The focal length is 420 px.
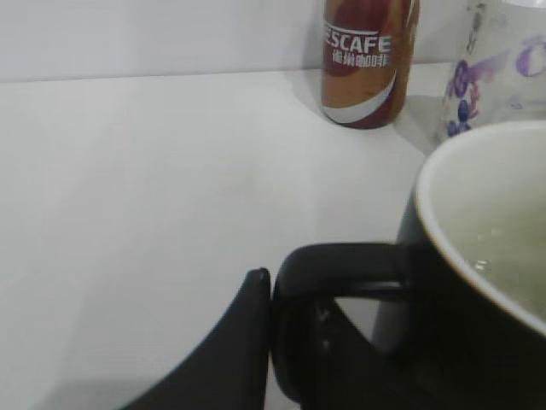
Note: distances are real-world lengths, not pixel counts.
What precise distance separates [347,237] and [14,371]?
0.144 meters

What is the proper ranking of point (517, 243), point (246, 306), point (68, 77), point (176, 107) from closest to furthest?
point (246, 306), point (517, 243), point (176, 107), point (68, 77)

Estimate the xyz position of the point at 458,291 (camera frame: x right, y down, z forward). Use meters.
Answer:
(0.035, 0.019, 0.079)

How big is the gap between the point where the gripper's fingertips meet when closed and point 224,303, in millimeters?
59

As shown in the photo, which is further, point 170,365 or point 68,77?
point 68,77

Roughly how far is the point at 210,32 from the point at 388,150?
172 millimetres

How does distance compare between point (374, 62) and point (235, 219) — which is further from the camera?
point (374, 62)

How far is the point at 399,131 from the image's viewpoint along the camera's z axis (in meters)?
0.271

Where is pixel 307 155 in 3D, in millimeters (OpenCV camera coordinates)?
(21, -22, 254)

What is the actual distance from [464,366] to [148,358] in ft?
0.375

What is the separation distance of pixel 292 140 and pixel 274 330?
0.597ft

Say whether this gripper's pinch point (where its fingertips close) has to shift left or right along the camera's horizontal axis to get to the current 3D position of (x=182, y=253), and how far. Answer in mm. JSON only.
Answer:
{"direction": "left", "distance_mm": 44}

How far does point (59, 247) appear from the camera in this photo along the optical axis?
0.202 meters

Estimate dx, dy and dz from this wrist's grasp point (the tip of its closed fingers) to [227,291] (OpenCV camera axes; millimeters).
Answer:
(-22, 11, 57)

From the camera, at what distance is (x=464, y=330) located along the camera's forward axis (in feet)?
0.261

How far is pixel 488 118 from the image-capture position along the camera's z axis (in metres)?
0.209

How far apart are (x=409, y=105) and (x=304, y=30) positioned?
102mm

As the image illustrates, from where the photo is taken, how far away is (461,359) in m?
0.082

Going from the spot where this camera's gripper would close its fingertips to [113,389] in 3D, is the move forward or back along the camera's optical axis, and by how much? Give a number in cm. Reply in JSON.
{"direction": "forward", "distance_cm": 2.7}

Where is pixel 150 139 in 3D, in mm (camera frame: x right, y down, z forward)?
(-80, -33, 273)

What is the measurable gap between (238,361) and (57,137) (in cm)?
25.5

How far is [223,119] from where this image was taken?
0.291m

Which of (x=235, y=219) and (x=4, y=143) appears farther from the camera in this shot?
(x=4, y=143)

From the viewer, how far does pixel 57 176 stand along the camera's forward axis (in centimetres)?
24.5

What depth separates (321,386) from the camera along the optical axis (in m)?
0.067

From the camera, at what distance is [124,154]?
0.261 m

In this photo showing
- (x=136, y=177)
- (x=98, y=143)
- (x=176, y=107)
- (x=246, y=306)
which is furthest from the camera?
(x=176, y=107)
